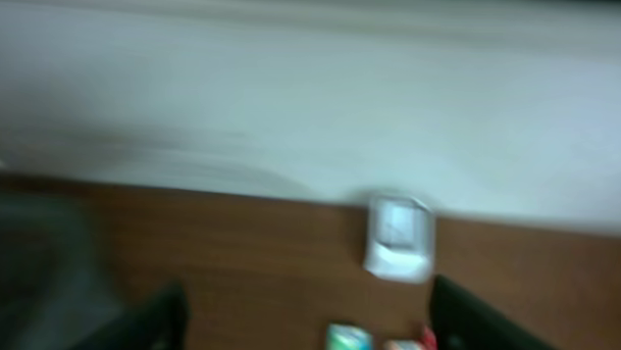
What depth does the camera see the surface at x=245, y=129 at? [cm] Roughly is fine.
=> Approximately 52 cm.
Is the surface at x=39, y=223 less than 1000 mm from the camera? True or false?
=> True.
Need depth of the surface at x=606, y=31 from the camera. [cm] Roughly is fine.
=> Approximately 36 cm.
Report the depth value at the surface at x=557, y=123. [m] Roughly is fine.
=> Approximately 0.48 m.
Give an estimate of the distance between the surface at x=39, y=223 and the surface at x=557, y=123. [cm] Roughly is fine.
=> Approximately 86 cm.
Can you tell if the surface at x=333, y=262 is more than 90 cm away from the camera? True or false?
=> False.
